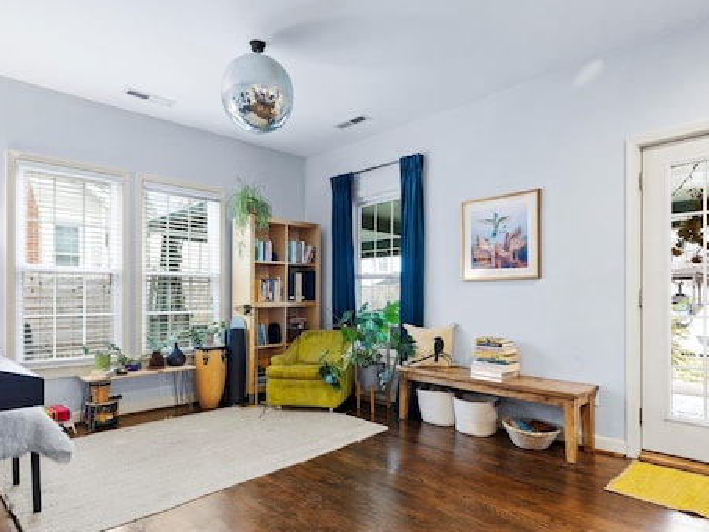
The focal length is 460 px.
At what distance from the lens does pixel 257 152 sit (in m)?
5.35

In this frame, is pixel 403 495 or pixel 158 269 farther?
pixel 158 269

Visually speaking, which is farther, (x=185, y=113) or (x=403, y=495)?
(x=185, y=113)

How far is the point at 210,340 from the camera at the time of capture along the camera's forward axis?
4.70m

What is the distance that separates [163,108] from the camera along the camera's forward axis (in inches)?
169

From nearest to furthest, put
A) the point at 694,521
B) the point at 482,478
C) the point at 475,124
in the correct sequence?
the point at 694,521, the point at 482,478, the point at 475,124

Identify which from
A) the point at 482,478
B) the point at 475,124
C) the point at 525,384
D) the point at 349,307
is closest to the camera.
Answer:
the point at 482,478

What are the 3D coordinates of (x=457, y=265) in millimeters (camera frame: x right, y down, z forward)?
(946, 2, 4241)

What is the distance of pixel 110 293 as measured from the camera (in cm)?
420

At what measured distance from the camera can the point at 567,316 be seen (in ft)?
11.4

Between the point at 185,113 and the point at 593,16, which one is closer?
the point at 593,16

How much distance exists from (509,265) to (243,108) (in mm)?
2402

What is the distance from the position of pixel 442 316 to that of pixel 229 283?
91.6 inches

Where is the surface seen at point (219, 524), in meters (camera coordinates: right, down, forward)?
(-0.67, 1.28, 2.19)

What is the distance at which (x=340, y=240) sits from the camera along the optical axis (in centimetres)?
516

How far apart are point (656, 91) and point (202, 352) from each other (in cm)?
423

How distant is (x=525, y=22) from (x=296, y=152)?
3163mm

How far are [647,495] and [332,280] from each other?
3.49 metres

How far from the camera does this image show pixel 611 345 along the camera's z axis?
3.25 m

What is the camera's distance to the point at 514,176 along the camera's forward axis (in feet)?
12.7

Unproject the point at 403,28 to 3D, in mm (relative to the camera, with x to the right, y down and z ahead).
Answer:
(309, -1519, 3051)

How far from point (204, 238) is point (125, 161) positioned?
104 centimetres

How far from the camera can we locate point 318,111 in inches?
172
